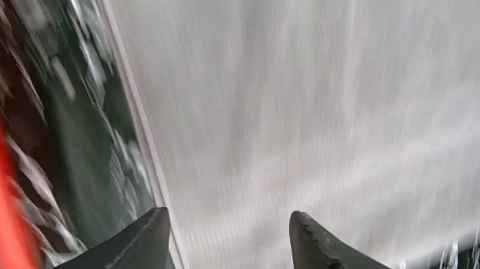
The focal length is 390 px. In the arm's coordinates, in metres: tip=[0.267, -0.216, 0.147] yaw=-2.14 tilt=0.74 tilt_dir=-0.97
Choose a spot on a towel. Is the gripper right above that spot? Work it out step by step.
Towel: at (334, 96)
Going straight down, the gripper lands at: (164, 159)
Offset right in the picture ≈ 0.137 m
Offset up in the picture ≈ 0.046 m
Picture right, in the arm's axes = (cos(yaw), sin(yaw)) = (cos(-2.14), sin(-2.14)) = (-0.539, -0.842)
Picture up, in the arm's axes = (-sin(yaw), cos(yaw)) = (0.842, -0.539)
Move = offset right × picture right + offset up × picture up = 0.137 × (-0.539, -0.842) + 0.046 × (0.842, -0.539) = (-0.035, -0.140) m
Goal = tip + move = (0.267, -0.216) + (-0.035, -0.140) = (0.232, -0.356) m
Length of the move = √((-0.035)² + (-0.140)²) = 0.144 m
Lined up (within 0.02 m)? 0.144 ≥ 0.02, so no
